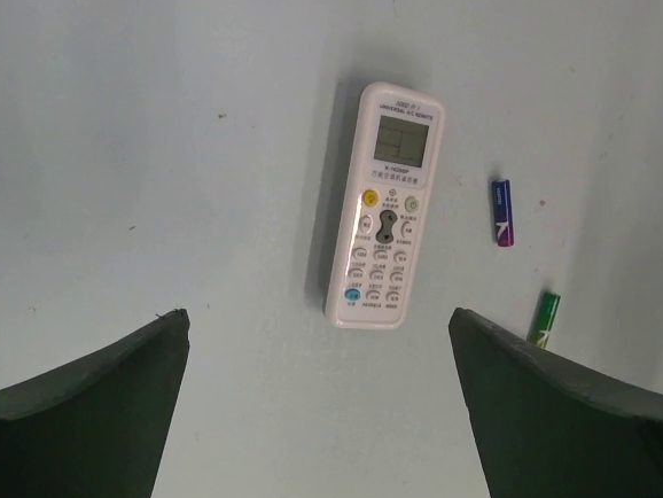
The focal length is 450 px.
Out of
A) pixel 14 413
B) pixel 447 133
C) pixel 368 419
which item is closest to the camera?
pixel 14 413

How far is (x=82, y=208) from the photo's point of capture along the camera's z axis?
0.21 metres

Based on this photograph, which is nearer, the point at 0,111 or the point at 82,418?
the point at 82,418

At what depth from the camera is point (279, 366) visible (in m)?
0.26

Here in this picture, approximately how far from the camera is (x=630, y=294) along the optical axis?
35.1cm

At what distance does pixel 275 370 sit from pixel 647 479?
0.712 ft

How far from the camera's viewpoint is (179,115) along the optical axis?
0.711 ft

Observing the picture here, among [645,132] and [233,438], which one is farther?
[645,132]

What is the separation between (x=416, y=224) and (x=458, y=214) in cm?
4.7

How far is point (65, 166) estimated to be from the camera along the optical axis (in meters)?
0.20

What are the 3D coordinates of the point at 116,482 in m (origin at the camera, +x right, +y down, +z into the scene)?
(-0.049, 0.053, 0.099)

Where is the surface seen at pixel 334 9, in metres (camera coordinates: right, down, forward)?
(0.001, -0.123, 0.232)

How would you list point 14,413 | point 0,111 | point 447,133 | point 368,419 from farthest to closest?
1. point 368,419
2. point 447,133
3. point 0,111
4. point 14,413

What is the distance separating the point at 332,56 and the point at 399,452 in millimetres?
254

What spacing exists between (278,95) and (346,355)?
0.15m

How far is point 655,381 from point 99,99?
1.517 ft

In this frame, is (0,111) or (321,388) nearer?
(0,111)

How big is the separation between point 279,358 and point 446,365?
0.387 feet

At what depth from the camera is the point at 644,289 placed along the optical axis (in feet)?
1.17

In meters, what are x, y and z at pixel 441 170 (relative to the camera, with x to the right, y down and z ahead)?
(0.066, -0.047, 0.272)

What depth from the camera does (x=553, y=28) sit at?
0.28 meters

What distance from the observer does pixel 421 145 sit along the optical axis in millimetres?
241

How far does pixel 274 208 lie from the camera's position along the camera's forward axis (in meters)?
0.24
